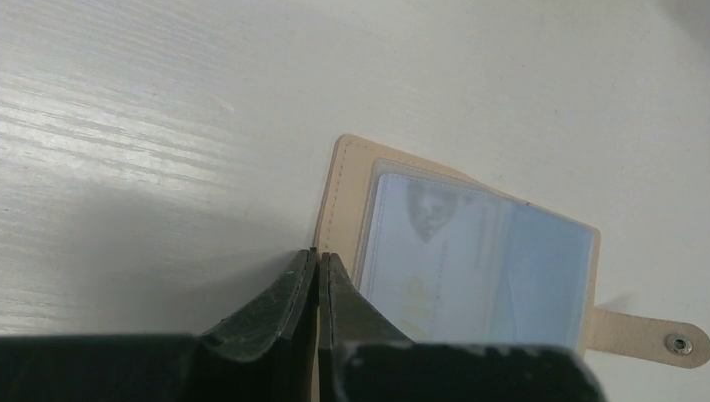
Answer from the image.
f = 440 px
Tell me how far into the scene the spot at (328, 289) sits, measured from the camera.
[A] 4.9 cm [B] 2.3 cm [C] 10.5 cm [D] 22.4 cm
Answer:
[C] 10.5 cm
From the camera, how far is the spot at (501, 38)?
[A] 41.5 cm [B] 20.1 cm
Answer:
[B] 20.1 cm
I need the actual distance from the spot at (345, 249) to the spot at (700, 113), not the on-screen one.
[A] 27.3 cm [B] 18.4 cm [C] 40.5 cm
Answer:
[A] 27.3 cm
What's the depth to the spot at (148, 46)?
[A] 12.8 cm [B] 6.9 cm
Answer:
[A] 12.8 cm
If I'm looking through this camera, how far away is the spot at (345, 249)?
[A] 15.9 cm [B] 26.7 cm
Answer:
[A] 15.9 cm
